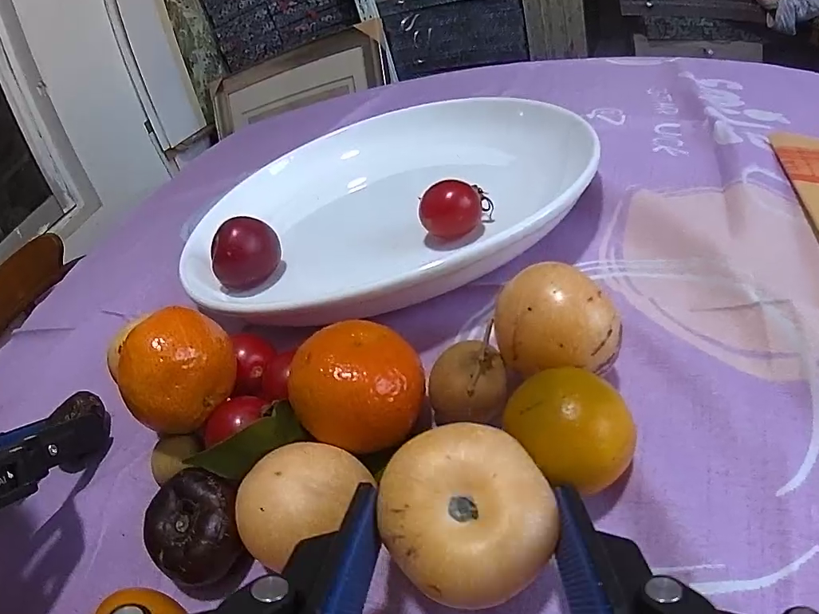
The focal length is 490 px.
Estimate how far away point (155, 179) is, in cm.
124.1
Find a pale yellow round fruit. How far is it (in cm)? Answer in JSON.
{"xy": [468, 513], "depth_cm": 11.0}
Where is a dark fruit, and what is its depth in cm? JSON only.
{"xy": [190, 524], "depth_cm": 13.9}
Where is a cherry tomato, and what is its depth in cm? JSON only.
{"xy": [450, 210], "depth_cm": 22.8}
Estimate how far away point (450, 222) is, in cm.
23.1
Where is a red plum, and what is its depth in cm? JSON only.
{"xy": [246, 252], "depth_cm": 23.3}
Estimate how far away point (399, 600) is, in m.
0.133
